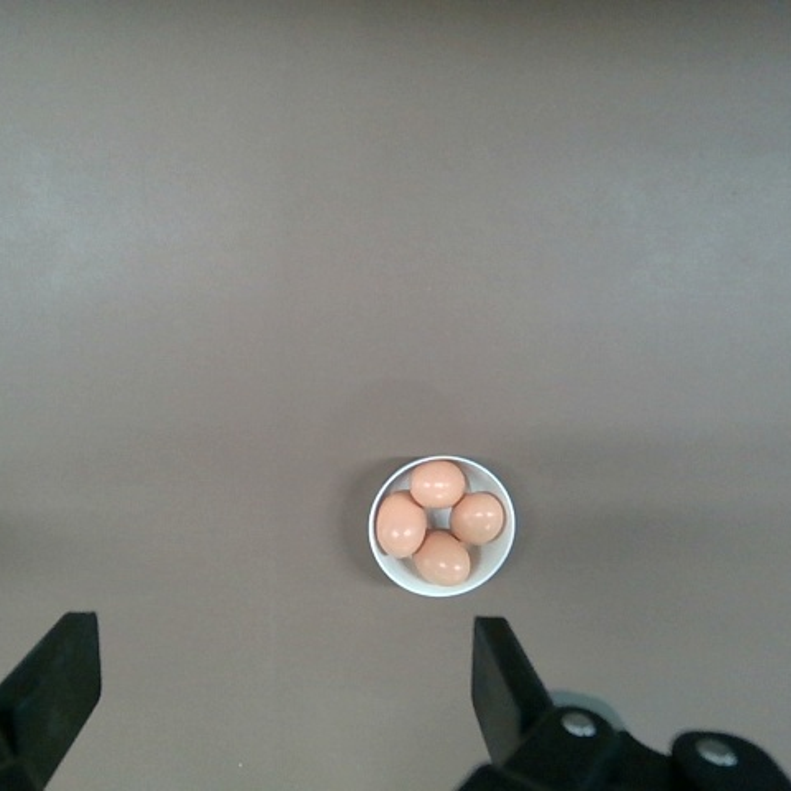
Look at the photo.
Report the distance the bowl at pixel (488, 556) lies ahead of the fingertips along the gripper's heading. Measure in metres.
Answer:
0.352 metres
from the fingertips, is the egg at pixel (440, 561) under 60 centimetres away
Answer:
yep
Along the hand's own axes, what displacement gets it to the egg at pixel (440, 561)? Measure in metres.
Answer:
0.099 metres right / 0.110 metres down / 0.333 metres forward
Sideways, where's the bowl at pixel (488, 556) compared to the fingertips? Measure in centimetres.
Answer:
14.2 centimetres right
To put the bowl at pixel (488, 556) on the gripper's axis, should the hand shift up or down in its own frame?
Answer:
down
